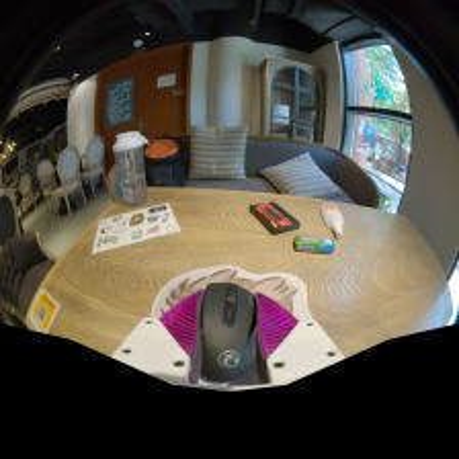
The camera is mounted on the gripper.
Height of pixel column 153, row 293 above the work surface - 0 cm
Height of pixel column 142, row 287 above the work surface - 0 cm
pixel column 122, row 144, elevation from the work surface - 19 cm
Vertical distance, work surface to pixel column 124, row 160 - 15 cm
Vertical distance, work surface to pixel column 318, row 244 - 2 cm
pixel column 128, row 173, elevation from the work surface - 11 cm
